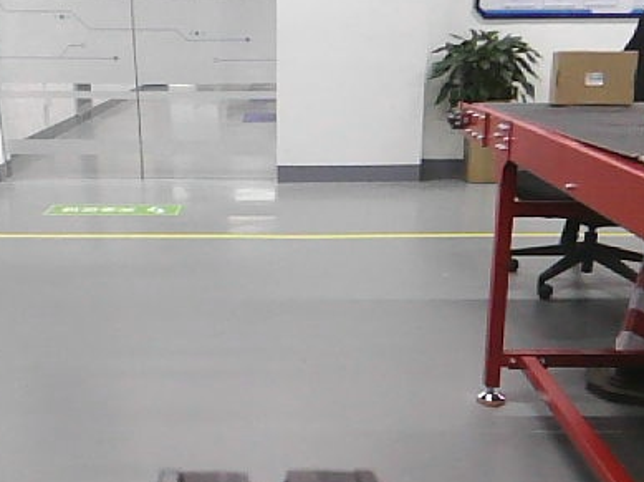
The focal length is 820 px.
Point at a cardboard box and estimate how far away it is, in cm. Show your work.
Position in the image: (588, 77)
Edge pixels: (552, 77), (633, 77)
Apparent size = 633 - 552 = 81 px
Physical size: about 23.7 cm
Depth = focal length * physical size / apparent size = 820 * 23.7 / 81 = 239.9 cm
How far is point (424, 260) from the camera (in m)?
3.65
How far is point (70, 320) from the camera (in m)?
2.95
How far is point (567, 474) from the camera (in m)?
1.94
